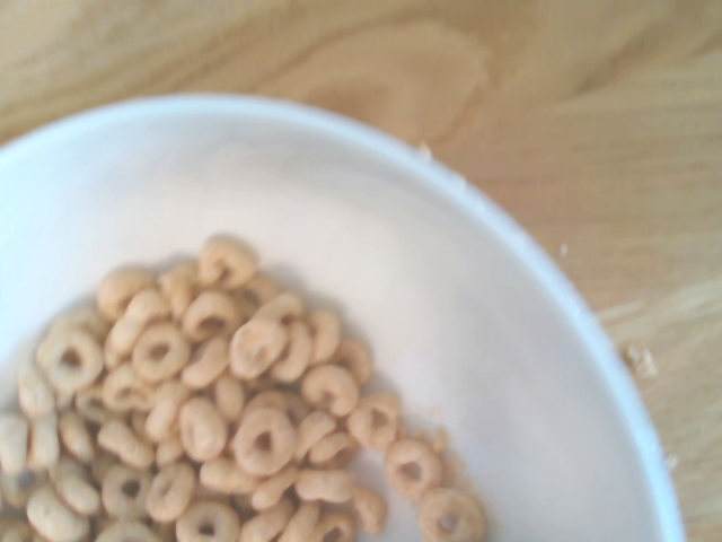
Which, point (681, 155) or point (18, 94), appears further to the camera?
point (18, 94)

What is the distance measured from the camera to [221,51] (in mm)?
182

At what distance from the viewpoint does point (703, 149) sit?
159mm

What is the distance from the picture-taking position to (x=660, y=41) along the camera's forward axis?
6.41 inches

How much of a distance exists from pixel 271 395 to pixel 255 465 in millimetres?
16

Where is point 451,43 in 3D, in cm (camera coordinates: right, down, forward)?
(2.2, -5.5, 17.1)

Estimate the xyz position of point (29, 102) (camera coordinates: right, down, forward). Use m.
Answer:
(-0.091, -0.045, 0.189)

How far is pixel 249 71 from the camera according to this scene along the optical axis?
0.589ft

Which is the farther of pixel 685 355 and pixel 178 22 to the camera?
pixel 178 22

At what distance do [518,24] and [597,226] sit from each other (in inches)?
2.10

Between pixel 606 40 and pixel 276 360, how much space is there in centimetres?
11.1

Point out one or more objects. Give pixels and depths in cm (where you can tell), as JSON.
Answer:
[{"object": "bowl", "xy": [474, 282]}, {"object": "cereal", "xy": [226, 396], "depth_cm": 16.7}]

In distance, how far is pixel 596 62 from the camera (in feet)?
0.541

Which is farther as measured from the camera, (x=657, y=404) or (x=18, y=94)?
(x=18, y=94)

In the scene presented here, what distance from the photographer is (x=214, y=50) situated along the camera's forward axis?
7.16 inches

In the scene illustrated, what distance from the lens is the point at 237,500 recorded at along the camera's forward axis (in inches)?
6.68

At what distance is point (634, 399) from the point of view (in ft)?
0.498

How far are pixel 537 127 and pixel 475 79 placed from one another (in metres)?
0.019
